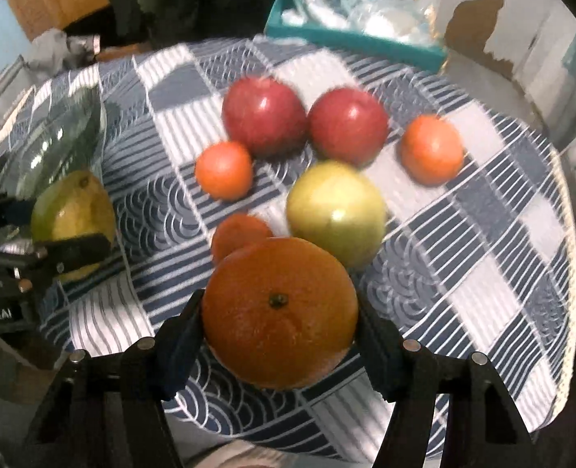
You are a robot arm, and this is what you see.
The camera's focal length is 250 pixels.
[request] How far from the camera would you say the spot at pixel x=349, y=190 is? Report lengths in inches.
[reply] Roughly 6 inches
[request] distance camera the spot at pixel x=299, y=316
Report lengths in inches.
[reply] Roughly 3 inches
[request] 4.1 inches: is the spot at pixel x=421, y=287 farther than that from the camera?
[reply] Yes
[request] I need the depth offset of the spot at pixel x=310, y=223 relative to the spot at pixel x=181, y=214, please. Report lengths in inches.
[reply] Roughly -2 inches
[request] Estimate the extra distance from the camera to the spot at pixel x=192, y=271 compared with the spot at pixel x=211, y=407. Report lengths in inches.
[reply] Roughly 2 inches
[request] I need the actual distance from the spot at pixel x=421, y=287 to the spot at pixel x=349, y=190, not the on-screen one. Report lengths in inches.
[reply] Roughly 4 inches
